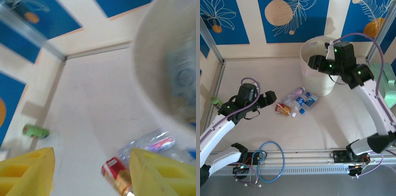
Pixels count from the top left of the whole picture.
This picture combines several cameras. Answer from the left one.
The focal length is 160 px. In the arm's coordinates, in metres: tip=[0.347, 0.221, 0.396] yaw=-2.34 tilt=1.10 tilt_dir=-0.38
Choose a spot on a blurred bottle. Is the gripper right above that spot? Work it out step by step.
Blurred bottle: at (192, 72)
Going straight down, the gripper lands at: (191, 178)
Offset right in the image ≈ 0.065 m
Offset up in the image ≈ 0.130 m
Image right, in the arm's axes = (cos(yaw), sin(yaw)) = (cos(-2.34), sin(-2.34)) = (-0.696, -0.718)
Image up, in the arm's axes = (-sin(yaw), cos(yaw)) = (0.718, -0.696)
Move = offset right * image right + offset up * image up = 0.065 * (-0.696, -0.718) + 0.130 * (0.718, -0.696) = (0.048, -0.137) m
New position = tip + move = (0.347, 0.221) + (0.048, -0.137) = (0.395, 0.084) m
Distance to move = sqrt(0.048^2 + (-0.137)^2) = 0.145 m
Lined up (within 0.02 m)? 0.145 >= 0.02, so no
